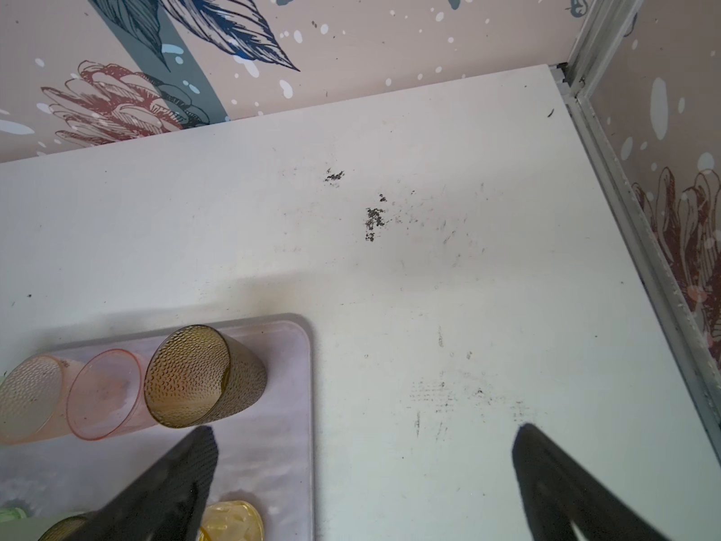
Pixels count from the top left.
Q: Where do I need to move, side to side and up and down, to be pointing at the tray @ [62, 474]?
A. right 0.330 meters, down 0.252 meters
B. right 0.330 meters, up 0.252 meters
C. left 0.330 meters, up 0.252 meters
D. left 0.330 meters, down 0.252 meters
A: D
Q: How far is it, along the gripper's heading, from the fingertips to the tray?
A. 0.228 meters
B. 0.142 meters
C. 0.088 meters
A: B
